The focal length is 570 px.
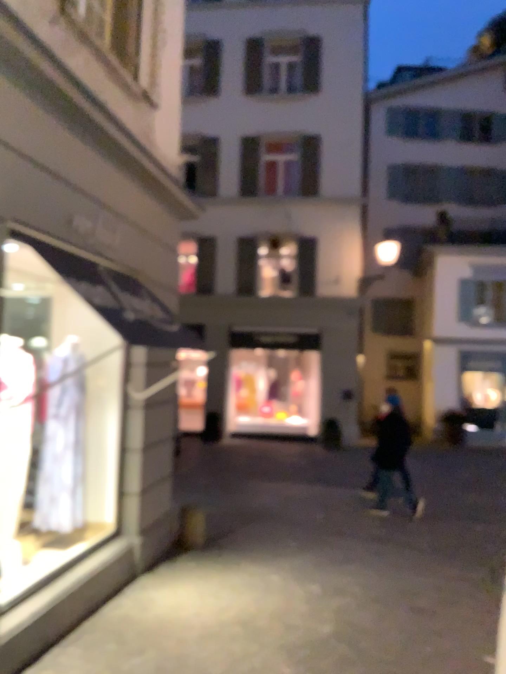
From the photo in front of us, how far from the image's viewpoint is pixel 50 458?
482 centimetres

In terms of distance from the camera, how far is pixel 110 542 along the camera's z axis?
495 cm

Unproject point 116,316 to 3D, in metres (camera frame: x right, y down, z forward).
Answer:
(-0.88, -0.09, 3.70)

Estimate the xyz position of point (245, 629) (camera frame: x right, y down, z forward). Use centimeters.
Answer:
(-5, 220, 422)

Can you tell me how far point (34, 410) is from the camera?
465cm

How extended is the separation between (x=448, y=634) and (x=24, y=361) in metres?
3.79

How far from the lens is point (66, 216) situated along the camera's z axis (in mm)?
3893

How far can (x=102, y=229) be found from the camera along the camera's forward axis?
4.46 metres

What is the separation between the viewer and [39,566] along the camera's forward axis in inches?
167

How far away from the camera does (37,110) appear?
351cm

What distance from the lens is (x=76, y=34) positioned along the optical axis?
414 cm

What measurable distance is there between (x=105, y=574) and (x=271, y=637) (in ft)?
4.83

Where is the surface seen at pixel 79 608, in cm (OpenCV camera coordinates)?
(-126, 203, 418)

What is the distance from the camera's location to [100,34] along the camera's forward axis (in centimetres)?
452

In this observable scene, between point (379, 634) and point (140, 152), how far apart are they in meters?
4.30
